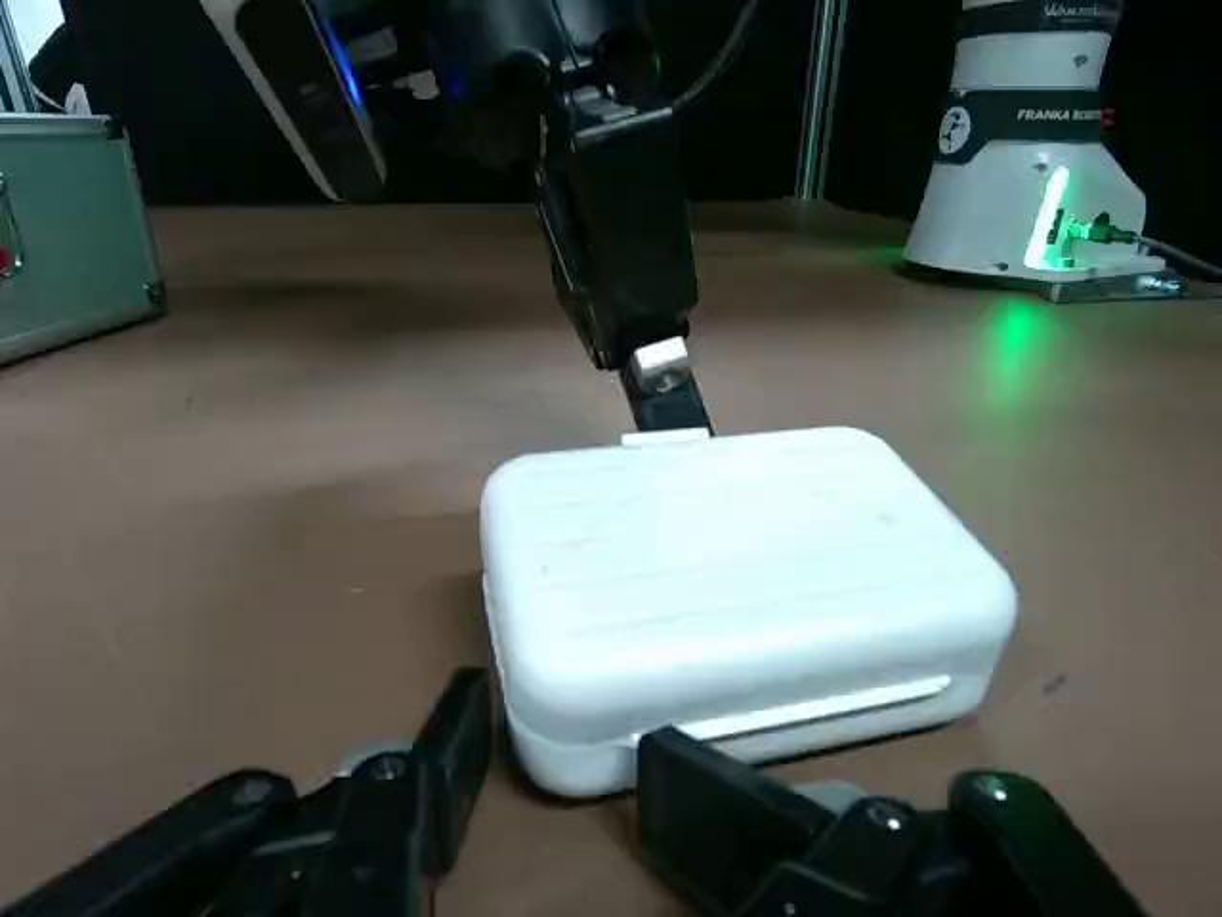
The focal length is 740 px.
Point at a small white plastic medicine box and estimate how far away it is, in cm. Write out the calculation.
Position in the image: (766, 593)
Edges: (494, 638), (979, 544)
Apparent size = √((979 − 494)² + (638 − 544)²) = 494 px
True size ≈ 10.4 cm
Depth = focal length × true size ÷ apparent size = 740 × 10.4 ÷ 494 = 15.6 cm
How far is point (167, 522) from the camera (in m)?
0.245
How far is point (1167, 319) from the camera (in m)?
0.533
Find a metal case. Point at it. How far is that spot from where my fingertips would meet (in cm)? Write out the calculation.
Where the fingertips would meet: at (575, 709), depth ≈ 15.6 cm
Metal case: at (79, 256), depth ≈ 41.6 cm
Ahead = object depth − fingertip depth = 41.6 − 15.6 = 26.0 cm
Right of the fingertips ≈ -29.5 cm
Down from the fingertips ≈ -17.1 cm
Total distance = √(ahead² + right² + down²) = √(26.0² + (-29.5)² + (-17.1)²) = 42.9 cm
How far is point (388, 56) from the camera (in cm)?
19.5
